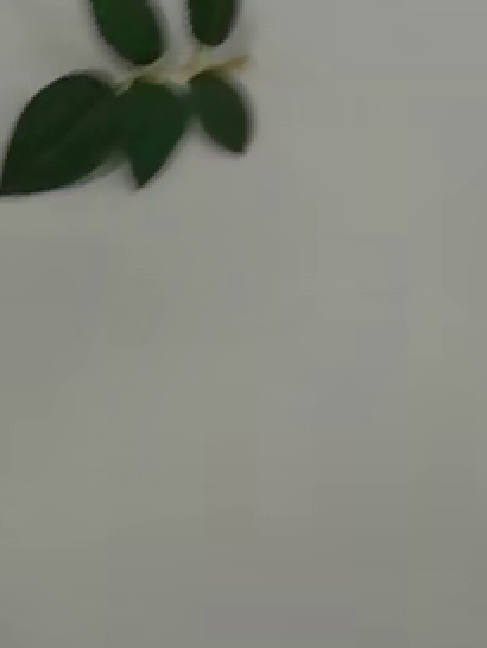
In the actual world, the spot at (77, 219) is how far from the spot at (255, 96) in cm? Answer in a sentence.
The spot at (77, 219) and the spot at (255, 96) are 11.2 centimetres apart.
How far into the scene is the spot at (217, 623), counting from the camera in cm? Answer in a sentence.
The spot at (217, 623) lies at roughly 37.0 centimetres from the camera.
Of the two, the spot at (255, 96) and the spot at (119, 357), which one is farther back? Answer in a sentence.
Ranking the spot at (255, 96) and the spot at (119, 357) by depth, the farther comes out as the spot at (255, 96).
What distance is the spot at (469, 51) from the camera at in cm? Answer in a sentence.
In camera coordinates, the spot at (469, 51) has a depth of 50.1 centimetres.
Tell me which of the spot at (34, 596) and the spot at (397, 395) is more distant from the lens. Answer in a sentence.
Ranking the spot at (34, 596) and the spot at (397, 395) by depth, the farther comes out as the spot at (397, 395).
